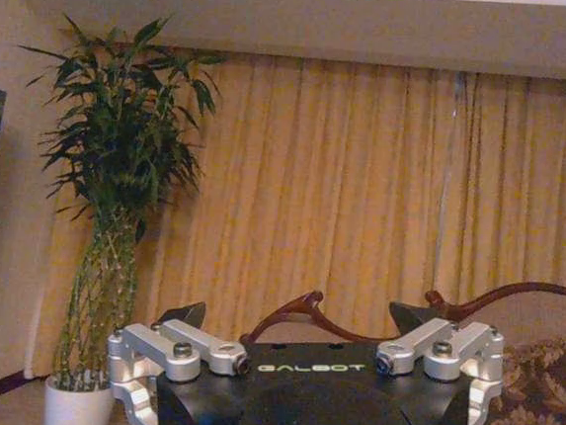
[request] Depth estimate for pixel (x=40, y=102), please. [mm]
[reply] 2375 millimetres
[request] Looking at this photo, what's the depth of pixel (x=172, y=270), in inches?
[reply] 98.5 inches
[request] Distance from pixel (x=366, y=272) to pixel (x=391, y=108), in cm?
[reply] 105.9 centimetres
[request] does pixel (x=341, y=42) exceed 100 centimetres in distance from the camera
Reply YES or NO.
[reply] YES
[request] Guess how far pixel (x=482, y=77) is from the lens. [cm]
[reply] 250.1 centimetres
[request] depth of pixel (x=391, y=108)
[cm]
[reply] 250.7 centimetres
